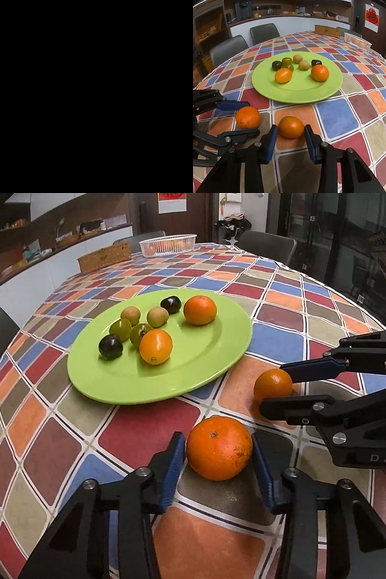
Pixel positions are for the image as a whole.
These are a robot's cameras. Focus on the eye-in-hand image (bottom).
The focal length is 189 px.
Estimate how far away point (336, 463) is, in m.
0.075
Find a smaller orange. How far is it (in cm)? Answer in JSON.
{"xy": [273, 384], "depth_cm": 13.7}
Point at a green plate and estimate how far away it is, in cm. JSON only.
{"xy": [207, 364], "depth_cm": 16.2}
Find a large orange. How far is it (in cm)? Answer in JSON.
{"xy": [219, 447], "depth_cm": 9.8}
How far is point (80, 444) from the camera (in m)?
0.124
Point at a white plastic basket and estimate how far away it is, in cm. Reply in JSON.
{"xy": [168, 244], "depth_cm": 60.3}
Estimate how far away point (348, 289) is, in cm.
98.3
